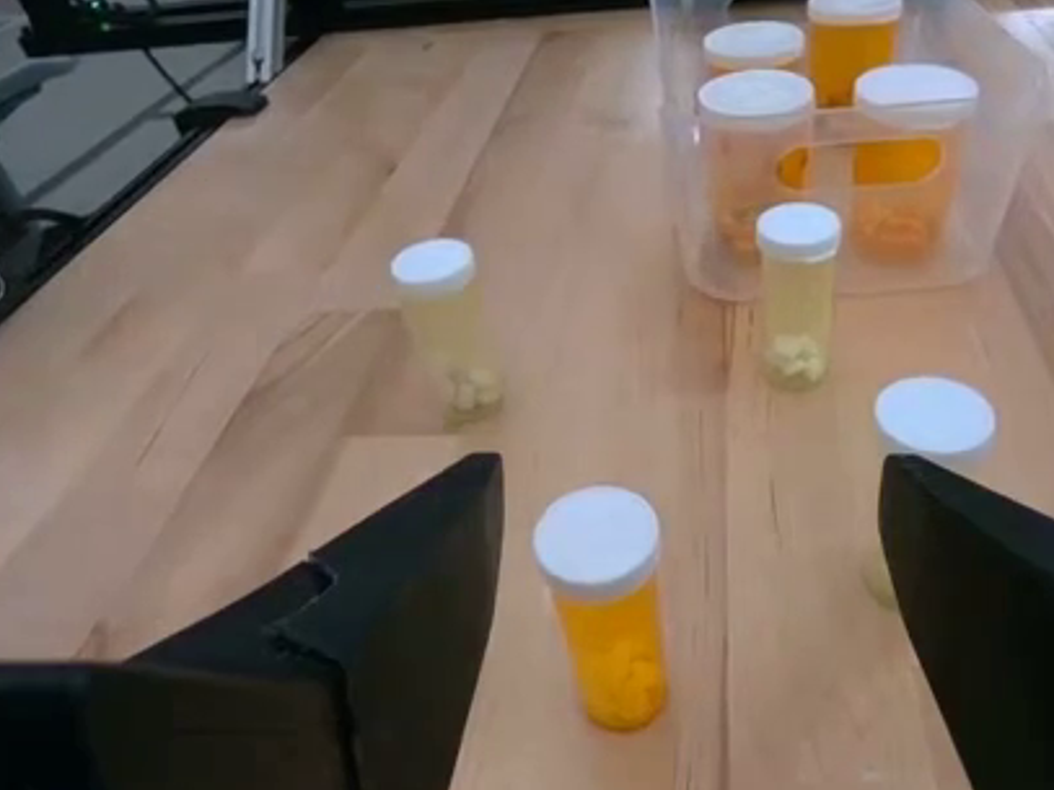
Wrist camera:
Putting the small white-capped medicine bottle at x=431, y=268 and the white cap at x=596, y=527 in a lunchbox without changing their sideways order in the image, on which side does the small white-capped medicine bottle at x=431, y=268 end up: left or right? left
Numbering the items starting from the image's right edge, which gets number 1, the small white-capped medicine bottle at x=431, y=268 or the white cap at x=596, y=527? the white cap
